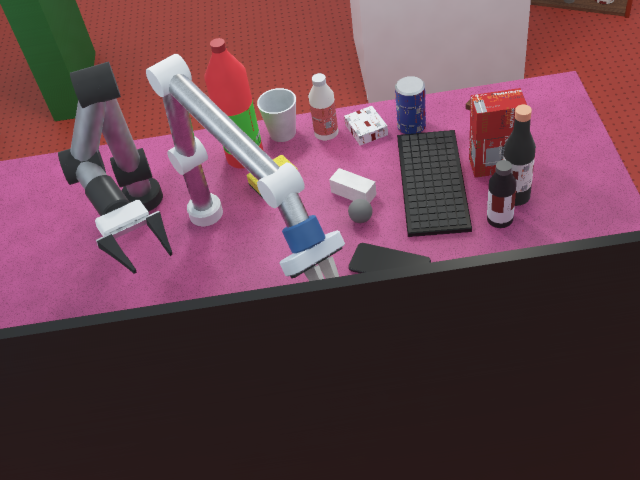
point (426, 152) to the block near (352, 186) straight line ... 0.2 m
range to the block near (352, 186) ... 1.7 m
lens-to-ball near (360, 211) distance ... 1.7 m
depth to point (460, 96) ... 2.0 m
